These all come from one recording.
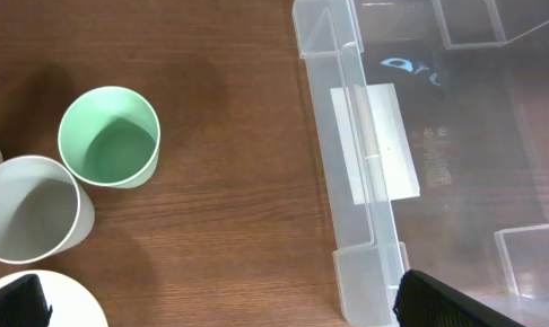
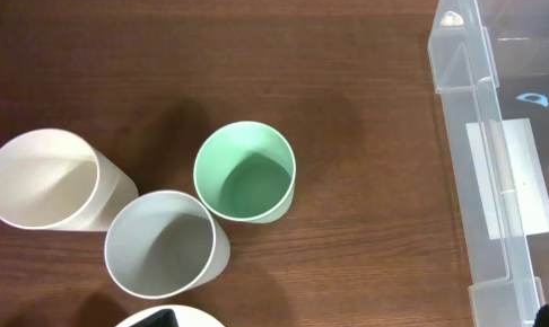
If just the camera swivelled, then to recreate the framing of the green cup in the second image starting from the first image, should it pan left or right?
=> Left
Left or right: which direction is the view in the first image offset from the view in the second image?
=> Right
